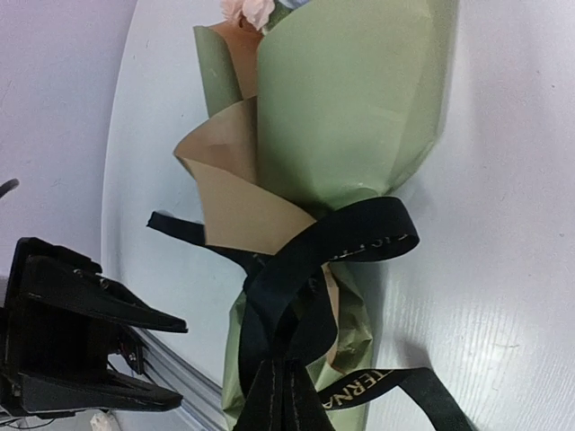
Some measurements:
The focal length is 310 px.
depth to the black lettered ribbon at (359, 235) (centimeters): 13.8
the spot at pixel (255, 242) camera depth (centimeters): 13.8
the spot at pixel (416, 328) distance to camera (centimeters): 18.8
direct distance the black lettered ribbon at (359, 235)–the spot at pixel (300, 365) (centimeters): 7.1
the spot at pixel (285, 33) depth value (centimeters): 17.1
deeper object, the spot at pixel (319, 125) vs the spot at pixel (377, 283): spot at pixel (377, 283)
